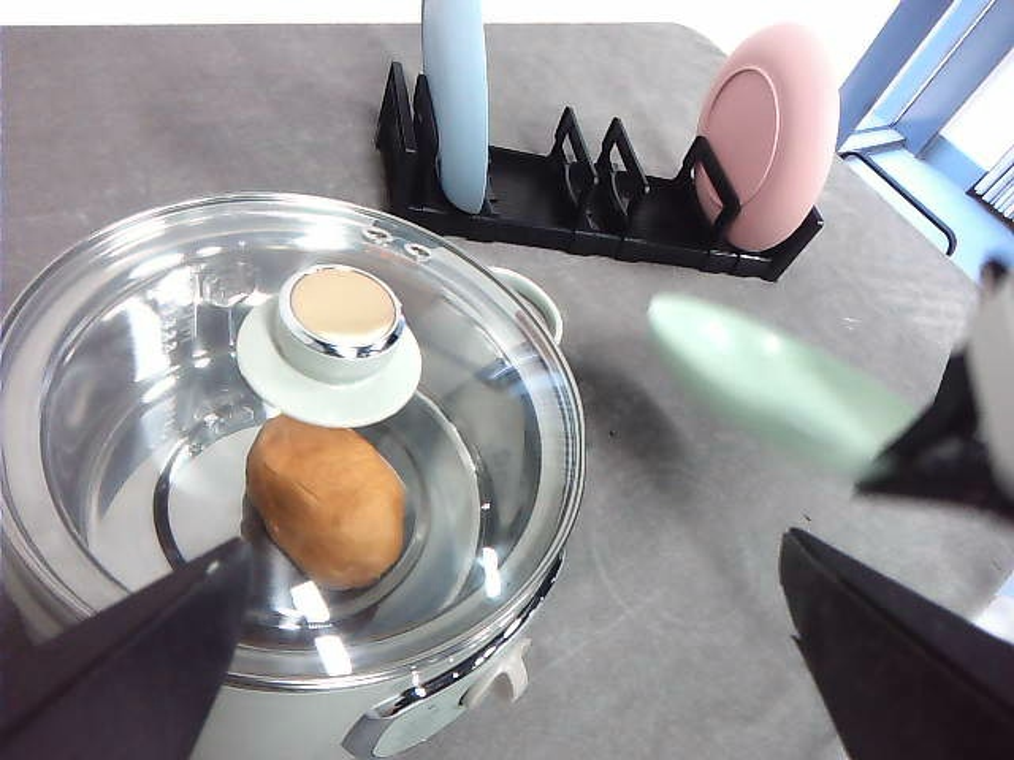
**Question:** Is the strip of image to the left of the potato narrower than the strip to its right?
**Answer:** yes

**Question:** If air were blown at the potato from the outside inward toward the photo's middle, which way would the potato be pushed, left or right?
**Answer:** right

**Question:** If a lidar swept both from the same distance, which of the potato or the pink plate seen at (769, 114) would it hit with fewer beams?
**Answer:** the potato

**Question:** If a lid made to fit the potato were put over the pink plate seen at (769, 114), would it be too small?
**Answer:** yes

